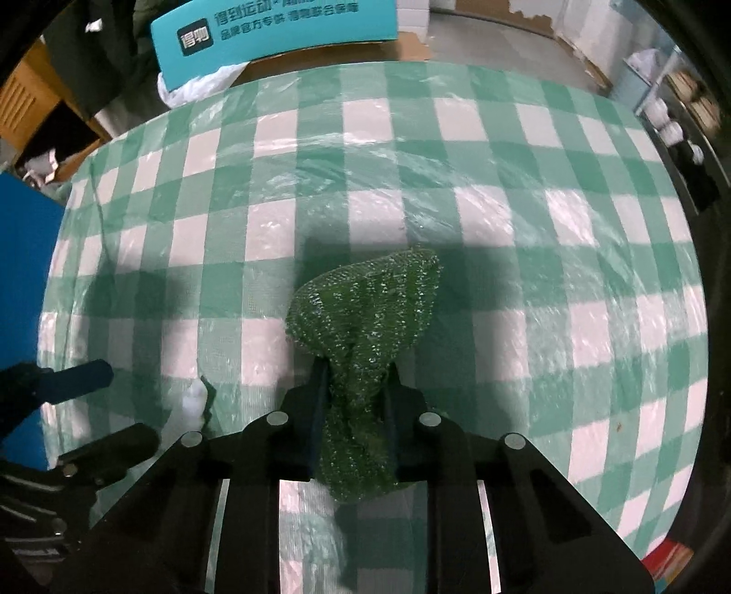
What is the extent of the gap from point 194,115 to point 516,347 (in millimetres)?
272

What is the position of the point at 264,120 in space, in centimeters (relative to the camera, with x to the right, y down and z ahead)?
(-6.1, -12.0, 15.9)

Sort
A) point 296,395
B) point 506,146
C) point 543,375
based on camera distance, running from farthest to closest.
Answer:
1. point 506,146
2. point 543,375
3. point 296,395

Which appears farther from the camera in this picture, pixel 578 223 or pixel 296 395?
pixel 578 223

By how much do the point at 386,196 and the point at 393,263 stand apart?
0.188 feet

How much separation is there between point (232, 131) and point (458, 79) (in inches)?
6.43

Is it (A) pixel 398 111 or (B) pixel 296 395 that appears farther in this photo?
(A) pixel 398 111

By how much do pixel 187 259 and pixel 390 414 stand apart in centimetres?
14.9

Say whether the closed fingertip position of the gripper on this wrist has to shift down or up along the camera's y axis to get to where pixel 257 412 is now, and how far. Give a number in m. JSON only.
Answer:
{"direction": "down", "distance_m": 0.024}

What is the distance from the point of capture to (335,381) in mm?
111

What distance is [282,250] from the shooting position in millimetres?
149

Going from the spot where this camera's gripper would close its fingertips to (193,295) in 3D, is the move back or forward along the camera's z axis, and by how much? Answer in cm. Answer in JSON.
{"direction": "forward", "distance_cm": 2.1}

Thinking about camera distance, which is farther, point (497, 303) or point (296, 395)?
point (497, 303)

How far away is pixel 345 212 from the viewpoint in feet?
0.486

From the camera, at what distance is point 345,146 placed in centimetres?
15.3

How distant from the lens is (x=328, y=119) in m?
0.155

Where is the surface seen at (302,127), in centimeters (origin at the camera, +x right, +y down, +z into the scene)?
(-3.3, -10.9, 15.7)

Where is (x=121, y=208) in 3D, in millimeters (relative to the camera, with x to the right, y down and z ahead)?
(-193, -73, 167)

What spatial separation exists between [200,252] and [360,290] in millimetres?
109

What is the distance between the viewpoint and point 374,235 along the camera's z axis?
144mm

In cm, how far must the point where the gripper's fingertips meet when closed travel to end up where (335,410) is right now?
2.2

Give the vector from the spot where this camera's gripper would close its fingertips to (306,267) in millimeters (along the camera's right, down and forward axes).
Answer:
(-26, -51, 16)

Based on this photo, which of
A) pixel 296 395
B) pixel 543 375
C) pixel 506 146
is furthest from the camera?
pixel 506 146

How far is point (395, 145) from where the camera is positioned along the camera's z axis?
14.9 centimetres

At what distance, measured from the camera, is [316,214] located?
0.150 metres

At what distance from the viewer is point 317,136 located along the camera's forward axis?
0.155 meters

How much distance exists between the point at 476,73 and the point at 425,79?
42mm
